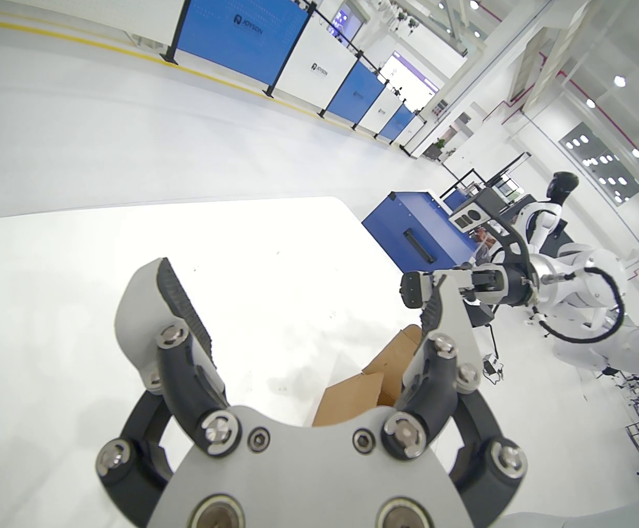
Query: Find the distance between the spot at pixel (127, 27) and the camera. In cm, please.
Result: Approximately 185 centimeters.
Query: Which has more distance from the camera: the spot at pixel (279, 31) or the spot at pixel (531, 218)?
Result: The spot at pixel (279, 31).
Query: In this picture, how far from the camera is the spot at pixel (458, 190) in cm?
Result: Approximately 288 centimeters.
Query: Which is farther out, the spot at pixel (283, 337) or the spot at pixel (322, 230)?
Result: The spot at pixel (322, 230).
